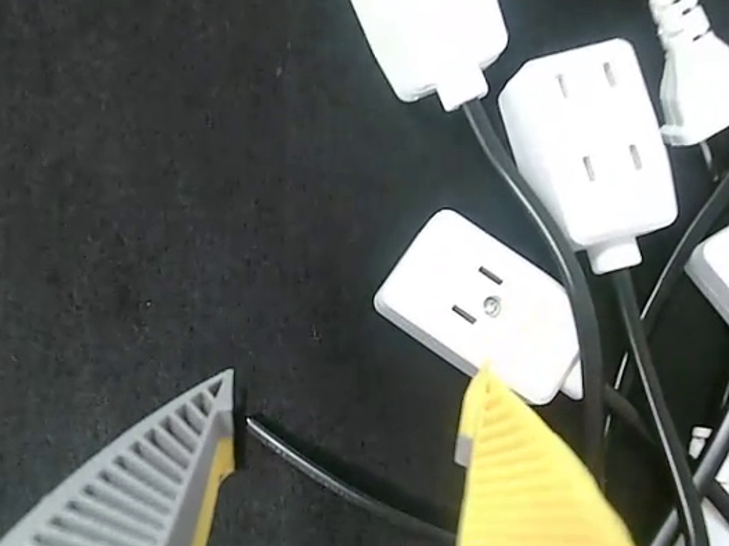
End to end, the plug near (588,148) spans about 5 cm.
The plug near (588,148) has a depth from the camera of 15 cm.
